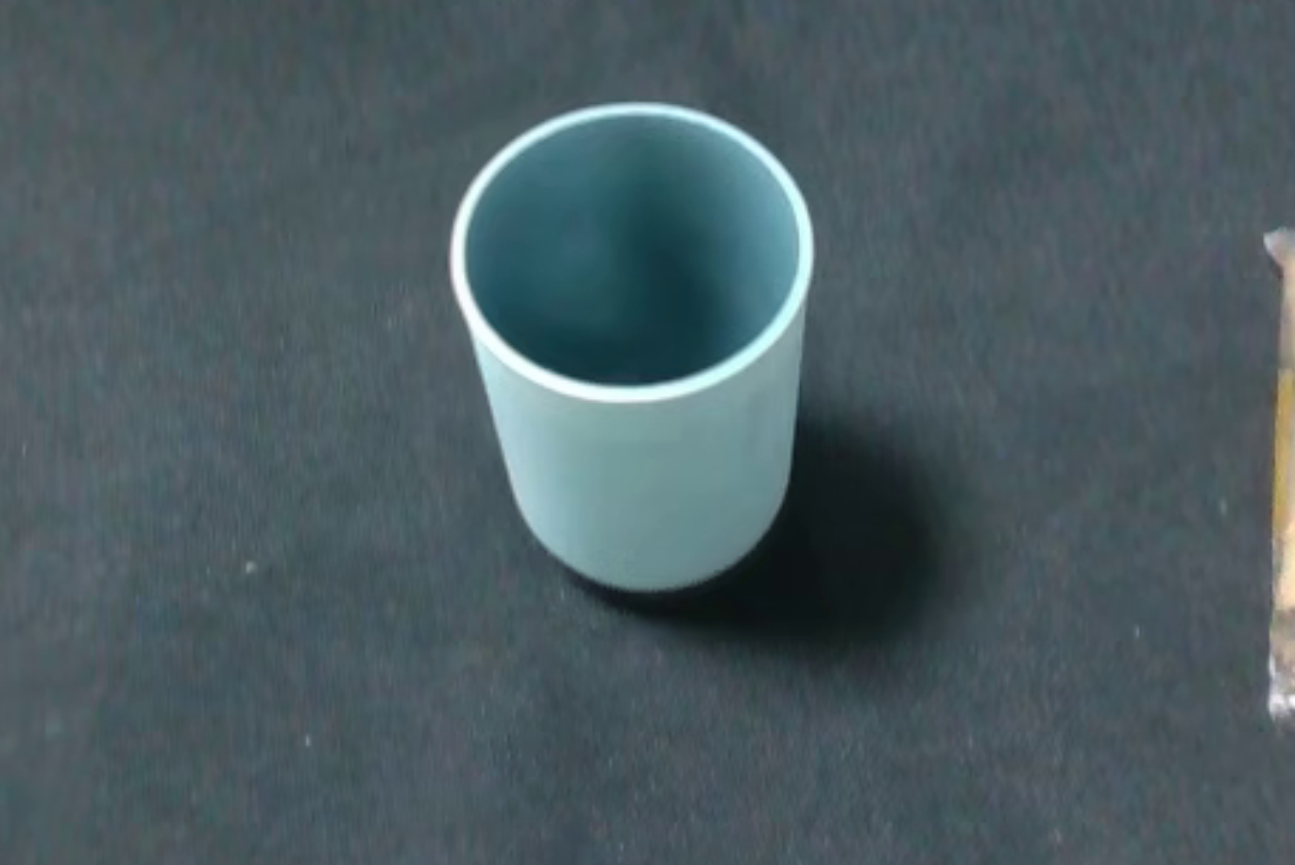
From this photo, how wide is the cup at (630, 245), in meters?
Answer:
roughly 0.063 meters
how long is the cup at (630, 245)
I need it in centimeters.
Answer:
roughly 11.1 centimeters
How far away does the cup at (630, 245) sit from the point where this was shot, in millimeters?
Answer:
roughly 379 millimeters
